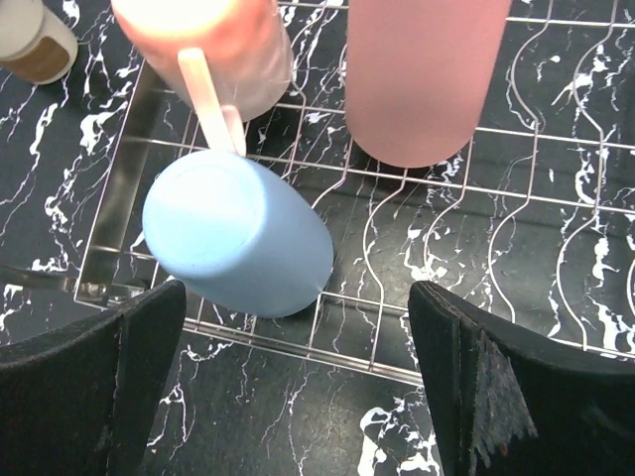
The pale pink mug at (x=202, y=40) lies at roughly 20 cm from the camera.
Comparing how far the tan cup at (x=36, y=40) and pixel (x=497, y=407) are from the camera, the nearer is pixel (x=497, y=407).
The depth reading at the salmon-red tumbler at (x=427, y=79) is 18 cm.
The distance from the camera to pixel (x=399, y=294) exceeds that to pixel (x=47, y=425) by 21 cm.
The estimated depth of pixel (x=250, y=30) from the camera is 21 cm.
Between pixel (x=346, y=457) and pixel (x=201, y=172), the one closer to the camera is pixel (x=201, y=172).
